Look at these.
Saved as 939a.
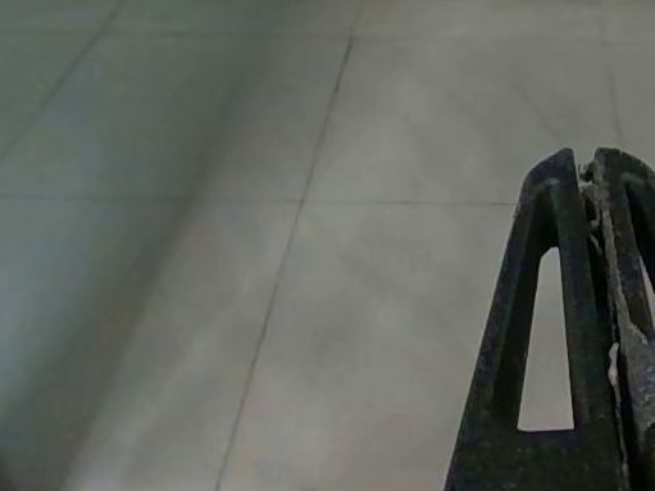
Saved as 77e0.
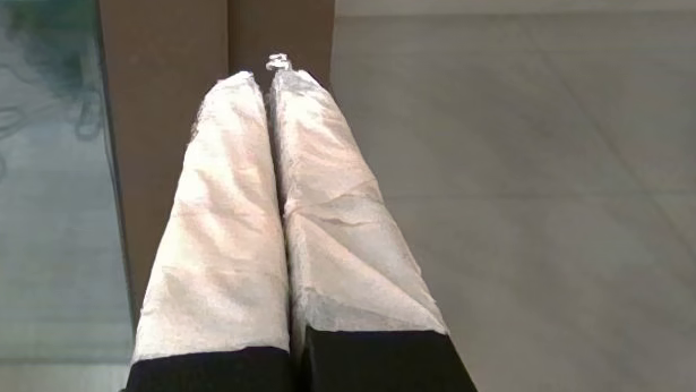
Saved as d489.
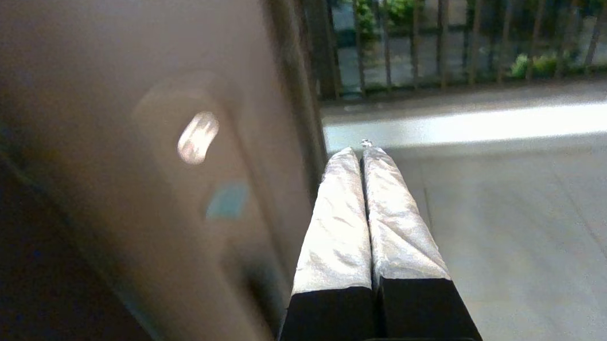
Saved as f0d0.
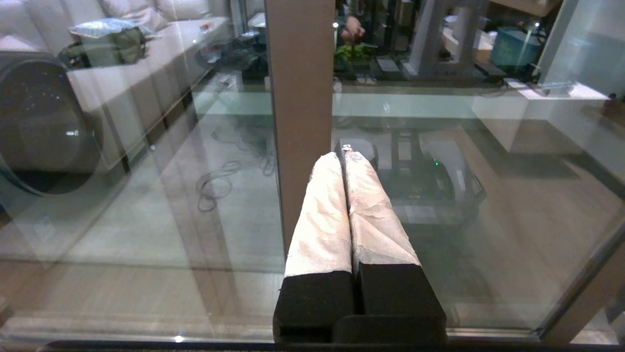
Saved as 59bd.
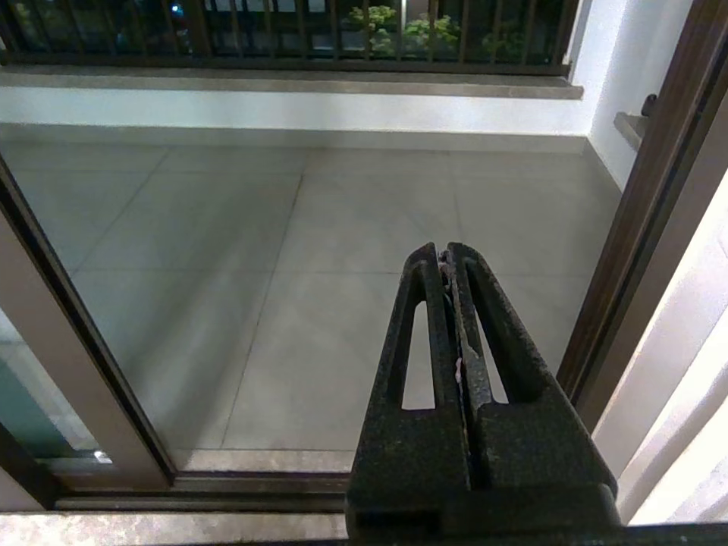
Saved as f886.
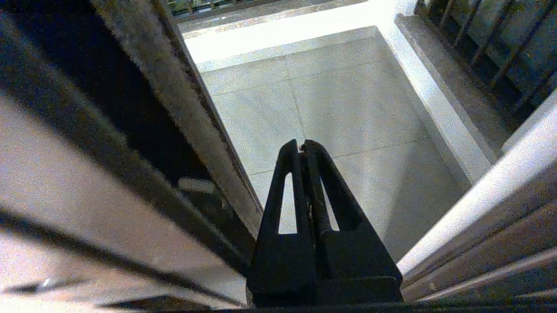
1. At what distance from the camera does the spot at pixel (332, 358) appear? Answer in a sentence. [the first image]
The depth is 1173 mm.
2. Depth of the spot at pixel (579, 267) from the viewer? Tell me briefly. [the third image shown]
Depth: 1210 mm.
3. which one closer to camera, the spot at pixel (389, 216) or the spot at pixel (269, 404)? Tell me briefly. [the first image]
Closer: the spot at pixel (269, 404)
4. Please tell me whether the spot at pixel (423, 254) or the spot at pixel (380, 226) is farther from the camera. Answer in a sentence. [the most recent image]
The spot at pixel (380, 226) is more distant.
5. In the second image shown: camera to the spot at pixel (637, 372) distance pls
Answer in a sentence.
It's 1257 mm away.
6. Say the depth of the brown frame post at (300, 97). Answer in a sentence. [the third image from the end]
The brown frame post at (300, 97) sits about 396 mm away.
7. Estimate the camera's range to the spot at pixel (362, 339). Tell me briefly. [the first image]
Depth: 1183 mm.
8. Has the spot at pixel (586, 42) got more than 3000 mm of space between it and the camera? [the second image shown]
No
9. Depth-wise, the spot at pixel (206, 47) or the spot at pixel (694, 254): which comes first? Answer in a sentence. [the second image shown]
The spot at pixel (206, 47) is nearer.
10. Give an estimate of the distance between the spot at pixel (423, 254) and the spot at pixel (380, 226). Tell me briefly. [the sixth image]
Straight line: 626 mm.
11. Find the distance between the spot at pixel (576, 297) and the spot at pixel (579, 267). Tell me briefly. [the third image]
Just about 125 mm.
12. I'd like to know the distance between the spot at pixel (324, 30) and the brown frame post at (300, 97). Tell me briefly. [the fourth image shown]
Estimated: 84 mm.
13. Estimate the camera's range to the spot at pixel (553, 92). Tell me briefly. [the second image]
About 1796 mm.
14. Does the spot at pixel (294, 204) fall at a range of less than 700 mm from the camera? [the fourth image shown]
Yes
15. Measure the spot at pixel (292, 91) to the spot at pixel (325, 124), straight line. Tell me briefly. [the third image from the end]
Best guess: 62 mm.
